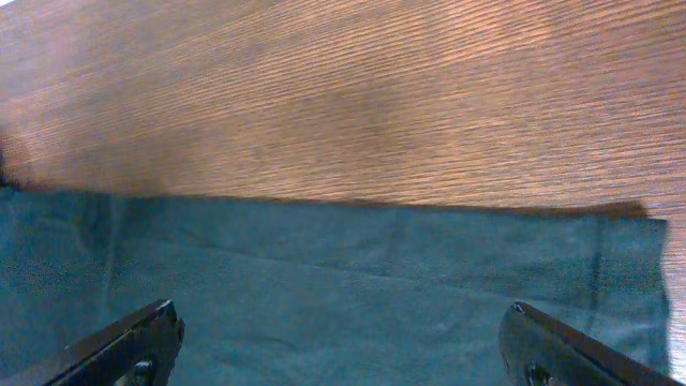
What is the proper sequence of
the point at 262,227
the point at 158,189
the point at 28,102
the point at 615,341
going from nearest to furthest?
the point at 615,341 → the point at 262,227 → the point at 158,189 → the point at 28,102

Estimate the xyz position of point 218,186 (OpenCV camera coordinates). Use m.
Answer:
(-0.080, -0.004, 0.229)

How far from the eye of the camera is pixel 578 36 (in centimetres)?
16.7

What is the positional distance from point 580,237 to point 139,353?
0.183m

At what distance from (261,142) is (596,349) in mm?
193

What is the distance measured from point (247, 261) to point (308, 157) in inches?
3.02

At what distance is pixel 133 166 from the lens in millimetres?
251

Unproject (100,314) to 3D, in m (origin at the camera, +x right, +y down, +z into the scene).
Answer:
(-0.179, 0.092, 0.257)

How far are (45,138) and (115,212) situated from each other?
9.6 centimetres

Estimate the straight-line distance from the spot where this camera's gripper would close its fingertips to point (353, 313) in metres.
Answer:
0.110

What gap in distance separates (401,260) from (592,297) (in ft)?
0.299

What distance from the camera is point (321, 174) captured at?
207 millimetres

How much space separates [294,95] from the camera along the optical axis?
213 mm

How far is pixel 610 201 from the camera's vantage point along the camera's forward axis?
16.2cm

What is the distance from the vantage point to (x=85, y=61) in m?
0.268

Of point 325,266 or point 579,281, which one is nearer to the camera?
point 579,281

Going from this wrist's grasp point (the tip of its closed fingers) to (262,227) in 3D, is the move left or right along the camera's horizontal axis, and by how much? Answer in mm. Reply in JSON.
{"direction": "left", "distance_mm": 49}

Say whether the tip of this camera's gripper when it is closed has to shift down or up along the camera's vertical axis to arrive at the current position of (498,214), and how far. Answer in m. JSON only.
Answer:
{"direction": "up", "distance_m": 0.023}

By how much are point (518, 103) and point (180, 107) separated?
0.692 ft

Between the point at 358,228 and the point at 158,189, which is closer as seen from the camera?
the point at 358,228

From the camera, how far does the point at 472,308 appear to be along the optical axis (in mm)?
179

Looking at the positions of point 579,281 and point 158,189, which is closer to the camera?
point 579,281

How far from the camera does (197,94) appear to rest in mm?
235

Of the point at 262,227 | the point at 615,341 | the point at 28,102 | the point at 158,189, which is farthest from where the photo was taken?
the point at 28,102

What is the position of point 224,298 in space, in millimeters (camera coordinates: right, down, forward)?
(-75, 69, 225)

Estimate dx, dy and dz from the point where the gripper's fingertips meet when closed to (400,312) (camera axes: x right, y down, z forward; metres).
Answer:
(0.033, 0.031, 0.096)

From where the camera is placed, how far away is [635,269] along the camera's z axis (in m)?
0.158
